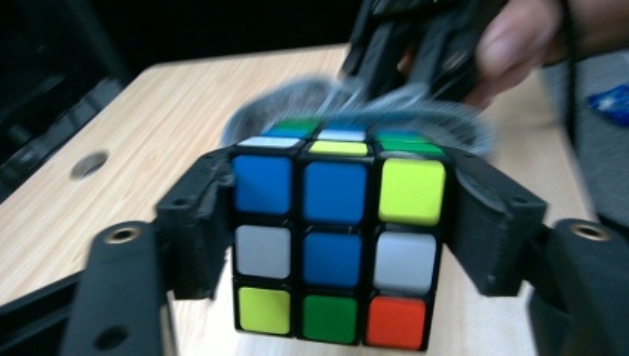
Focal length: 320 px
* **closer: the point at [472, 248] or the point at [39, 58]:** the point at [472, 248]
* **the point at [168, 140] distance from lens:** 40.5 cm
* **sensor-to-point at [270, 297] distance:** 9.0 cm
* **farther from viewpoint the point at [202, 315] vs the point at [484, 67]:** the point at [202, 315]
